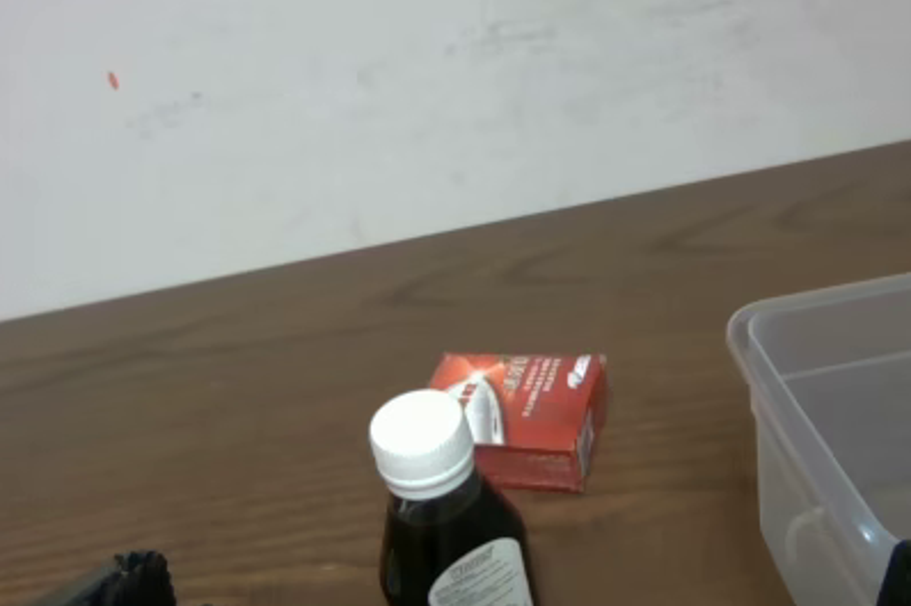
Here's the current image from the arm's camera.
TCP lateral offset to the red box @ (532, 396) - right by 1.1 cm
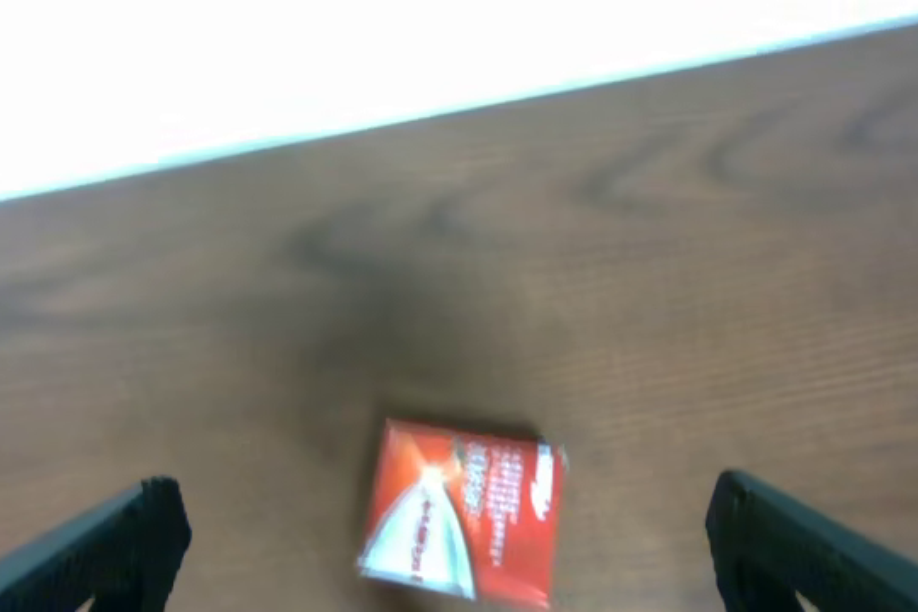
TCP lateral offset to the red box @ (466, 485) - right by 1.5 cm
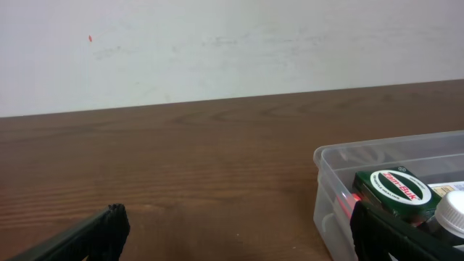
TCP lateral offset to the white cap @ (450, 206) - right by 15.2 cm
